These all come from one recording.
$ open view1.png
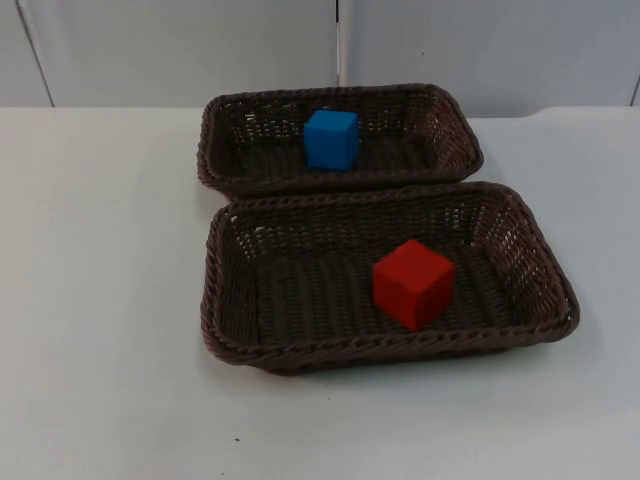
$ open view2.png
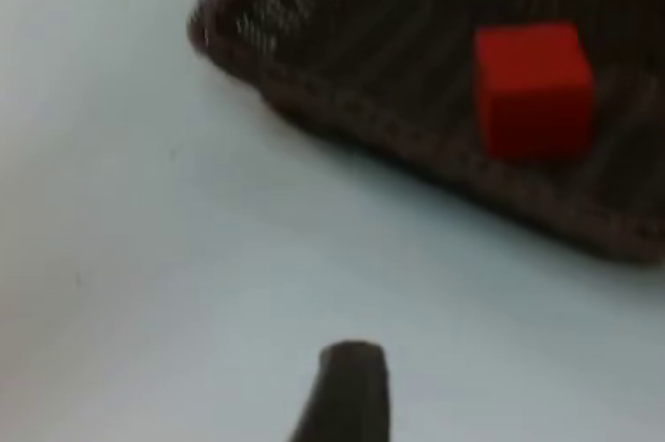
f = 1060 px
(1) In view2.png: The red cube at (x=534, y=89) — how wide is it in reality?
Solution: 2.3 inches
